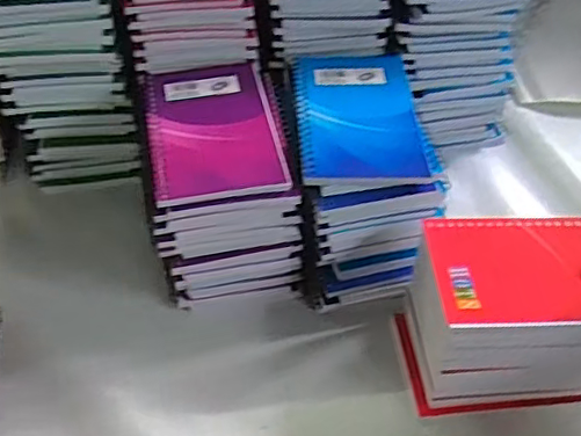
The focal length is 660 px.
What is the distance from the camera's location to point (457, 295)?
0.375m

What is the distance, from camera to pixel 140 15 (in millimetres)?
473

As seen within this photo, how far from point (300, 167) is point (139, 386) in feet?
0.576

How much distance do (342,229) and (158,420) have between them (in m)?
0.168

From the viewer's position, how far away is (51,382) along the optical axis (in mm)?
428

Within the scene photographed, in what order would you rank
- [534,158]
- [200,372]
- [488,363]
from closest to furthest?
[488,363] < [200,372] < [534,158]

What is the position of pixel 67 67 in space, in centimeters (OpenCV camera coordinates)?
(-16.6, -11.2, 49.6)

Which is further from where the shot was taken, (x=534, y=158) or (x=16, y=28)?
(x=534, y=158)

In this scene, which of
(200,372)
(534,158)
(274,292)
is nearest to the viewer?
(200,372)

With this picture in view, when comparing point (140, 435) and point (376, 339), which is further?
point (376, 339)

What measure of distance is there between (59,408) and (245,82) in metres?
0.252

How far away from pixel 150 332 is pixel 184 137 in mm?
137

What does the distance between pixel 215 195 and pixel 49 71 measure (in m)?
0.190

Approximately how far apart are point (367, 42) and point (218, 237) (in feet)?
0.662

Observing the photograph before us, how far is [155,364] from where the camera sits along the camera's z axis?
0.441m

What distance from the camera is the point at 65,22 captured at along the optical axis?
461mm

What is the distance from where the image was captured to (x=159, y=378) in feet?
1.422

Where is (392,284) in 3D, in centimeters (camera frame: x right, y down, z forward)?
(7.1, 4.6, 45.7)

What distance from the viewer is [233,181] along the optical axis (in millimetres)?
406

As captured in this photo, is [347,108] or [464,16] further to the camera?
[464,16]

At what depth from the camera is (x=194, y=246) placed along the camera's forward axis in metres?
0.432

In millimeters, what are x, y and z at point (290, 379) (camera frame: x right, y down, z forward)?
(0, 107, 437)

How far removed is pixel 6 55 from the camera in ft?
1.564
